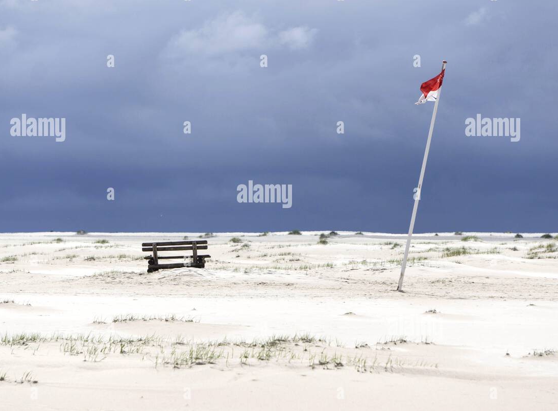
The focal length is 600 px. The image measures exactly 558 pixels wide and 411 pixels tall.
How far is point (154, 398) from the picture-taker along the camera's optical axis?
20.3ft

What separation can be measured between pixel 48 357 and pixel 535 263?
2857 cm

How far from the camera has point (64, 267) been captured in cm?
3126

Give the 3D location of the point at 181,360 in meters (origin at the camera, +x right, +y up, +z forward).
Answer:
(-1.31, -2.08, 7.93)

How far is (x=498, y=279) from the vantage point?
25.5m

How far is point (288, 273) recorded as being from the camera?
85.2 feet

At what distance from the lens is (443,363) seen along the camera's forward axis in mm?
8803

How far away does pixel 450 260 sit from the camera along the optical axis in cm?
3205

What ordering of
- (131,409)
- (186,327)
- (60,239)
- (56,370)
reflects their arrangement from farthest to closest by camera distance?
(60,239) > (186,327) > (56,370) > (131,409)

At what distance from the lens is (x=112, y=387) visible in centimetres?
660

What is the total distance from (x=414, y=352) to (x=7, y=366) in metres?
6.12

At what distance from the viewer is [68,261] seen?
3501 cm

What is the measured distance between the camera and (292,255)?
38972mm

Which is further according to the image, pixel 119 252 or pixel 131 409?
pixel 119 252

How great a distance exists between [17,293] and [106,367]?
14.5 meters

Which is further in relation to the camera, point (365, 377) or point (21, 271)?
point (21, 271)

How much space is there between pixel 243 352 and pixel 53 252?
3851 cm

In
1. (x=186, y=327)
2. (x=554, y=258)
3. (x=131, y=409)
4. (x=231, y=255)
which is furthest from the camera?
(x=231, y=255)

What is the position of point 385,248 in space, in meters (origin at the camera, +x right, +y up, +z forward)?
(8.28, -3.33, 46.59)

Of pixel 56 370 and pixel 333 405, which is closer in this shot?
pixel 333 405

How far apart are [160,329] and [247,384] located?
5.70 m

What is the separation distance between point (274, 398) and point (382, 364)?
8.28 ft

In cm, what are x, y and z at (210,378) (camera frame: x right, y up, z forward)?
(-83, -207, 710)
